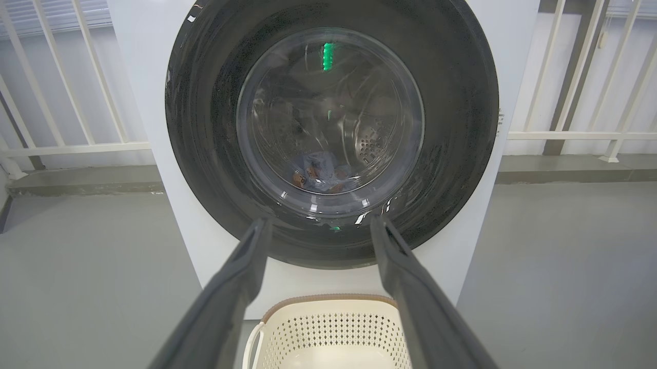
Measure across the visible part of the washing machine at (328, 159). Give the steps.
Physical span ≈ 56.7 cm
Opposite edges: (155, 159), (500, 159)
Span in pixels = 500 − 155 = 345 px
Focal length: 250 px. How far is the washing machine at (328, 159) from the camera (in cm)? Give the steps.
Distance = focal length × physical span ÷ span in pixels = 250 × 56.7 ÷ 345 = 41.1 cm
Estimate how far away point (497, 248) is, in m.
0.782
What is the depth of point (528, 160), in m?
1.325
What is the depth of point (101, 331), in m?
0.560
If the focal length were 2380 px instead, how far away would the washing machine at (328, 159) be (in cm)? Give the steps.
Distance = focal length × physical span ÷ span in pixels = 2380 × 56.7 ÷ 345 = 391.1 cm
